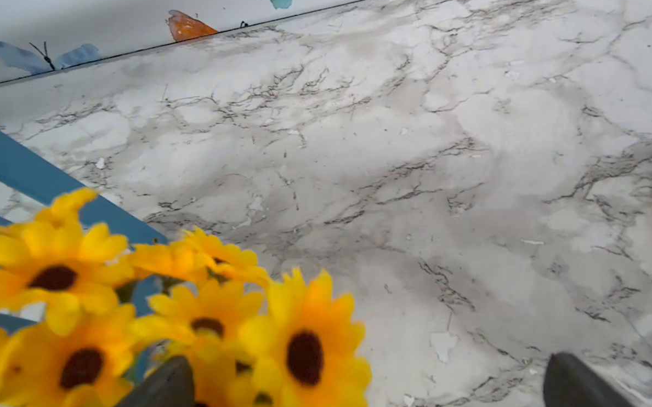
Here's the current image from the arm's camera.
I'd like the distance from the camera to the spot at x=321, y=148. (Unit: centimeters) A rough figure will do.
Close to 30 cm.
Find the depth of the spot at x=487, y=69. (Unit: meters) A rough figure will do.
Its depth is about 0.29 m.
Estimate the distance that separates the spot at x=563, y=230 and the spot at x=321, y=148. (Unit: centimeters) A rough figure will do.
Somewhere around 18 cm.
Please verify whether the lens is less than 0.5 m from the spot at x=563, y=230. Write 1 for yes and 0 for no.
1
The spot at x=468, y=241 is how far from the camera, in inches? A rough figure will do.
Close to 9 in.
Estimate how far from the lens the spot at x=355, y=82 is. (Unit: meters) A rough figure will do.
0.32 m or so.
